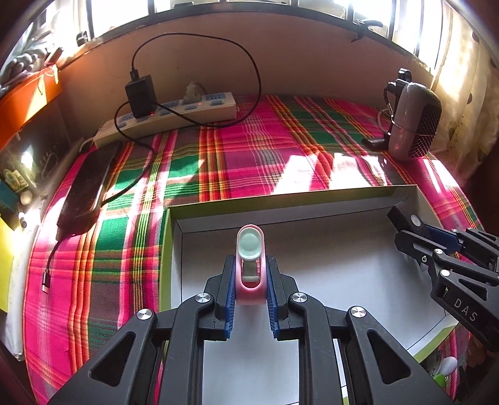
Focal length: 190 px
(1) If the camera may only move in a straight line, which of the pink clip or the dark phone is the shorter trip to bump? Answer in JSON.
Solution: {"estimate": "the pink clip"}
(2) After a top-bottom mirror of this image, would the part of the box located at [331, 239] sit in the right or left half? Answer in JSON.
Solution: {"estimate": "right"}
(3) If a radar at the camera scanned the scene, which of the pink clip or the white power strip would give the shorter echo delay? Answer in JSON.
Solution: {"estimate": "the pink clip"}
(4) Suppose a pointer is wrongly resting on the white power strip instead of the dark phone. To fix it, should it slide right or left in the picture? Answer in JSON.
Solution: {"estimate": "left"}
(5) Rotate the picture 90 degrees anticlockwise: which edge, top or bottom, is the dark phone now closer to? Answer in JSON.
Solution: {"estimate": "bottom"}
